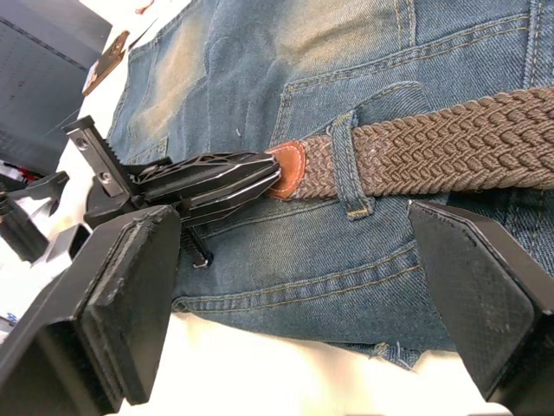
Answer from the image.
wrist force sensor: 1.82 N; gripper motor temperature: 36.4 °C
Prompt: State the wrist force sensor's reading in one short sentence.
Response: The wrist force sensor reads 1.82 N.

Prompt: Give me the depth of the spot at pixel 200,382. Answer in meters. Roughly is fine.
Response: 0.21 m or so.

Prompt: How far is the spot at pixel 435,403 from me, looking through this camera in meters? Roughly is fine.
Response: Somewhere near 0.12 m.

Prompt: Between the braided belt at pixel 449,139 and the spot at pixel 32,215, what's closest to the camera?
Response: The braided belt at pixel 449,139 is closer.

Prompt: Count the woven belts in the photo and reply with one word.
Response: One

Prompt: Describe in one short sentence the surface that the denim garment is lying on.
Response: The denim garment is lying on a white surface.

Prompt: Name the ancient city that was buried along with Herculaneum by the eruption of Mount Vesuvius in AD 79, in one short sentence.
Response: Pompeii was buried along with Herculaneum in that eruption.

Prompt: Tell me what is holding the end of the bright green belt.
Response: The belt is brown, not green; a black robotic gripper is at its end.

